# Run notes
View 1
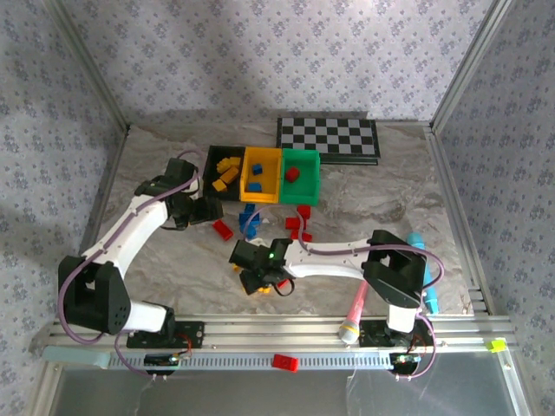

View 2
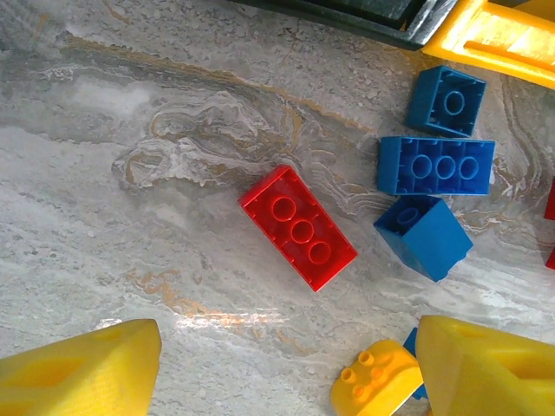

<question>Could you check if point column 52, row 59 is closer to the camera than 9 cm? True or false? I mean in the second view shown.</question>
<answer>false</answer>
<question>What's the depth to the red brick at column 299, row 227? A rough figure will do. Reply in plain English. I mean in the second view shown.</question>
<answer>The red brick at column 299, row 227 sits about 18 cm away.</answer>
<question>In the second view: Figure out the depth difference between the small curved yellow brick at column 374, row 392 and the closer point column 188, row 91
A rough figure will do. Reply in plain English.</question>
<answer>Approximately 3 cm.</answer>
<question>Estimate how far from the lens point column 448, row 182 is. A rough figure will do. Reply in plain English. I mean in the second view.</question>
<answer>Depth: 20 cm.</answer>
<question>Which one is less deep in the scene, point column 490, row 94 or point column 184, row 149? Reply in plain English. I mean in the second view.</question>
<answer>Point column 184, row 149 is the nearer one.</answer>
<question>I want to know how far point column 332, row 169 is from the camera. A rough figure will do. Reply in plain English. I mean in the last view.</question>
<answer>20 cm, roughly.</answer>
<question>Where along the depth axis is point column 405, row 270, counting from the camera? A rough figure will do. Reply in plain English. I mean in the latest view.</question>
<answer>Approximately 23 cm.</answer>
